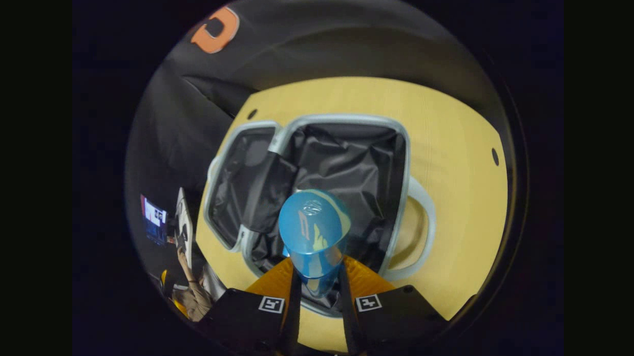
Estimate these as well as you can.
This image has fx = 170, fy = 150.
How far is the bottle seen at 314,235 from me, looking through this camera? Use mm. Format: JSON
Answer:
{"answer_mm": 71}
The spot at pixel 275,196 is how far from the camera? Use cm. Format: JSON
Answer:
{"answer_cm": 29.1}
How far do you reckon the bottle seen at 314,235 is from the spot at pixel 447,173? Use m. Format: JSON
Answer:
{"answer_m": 0.261}
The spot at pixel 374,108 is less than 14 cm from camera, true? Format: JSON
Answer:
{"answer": false}
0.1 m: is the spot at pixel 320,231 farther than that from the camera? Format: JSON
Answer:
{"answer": false}
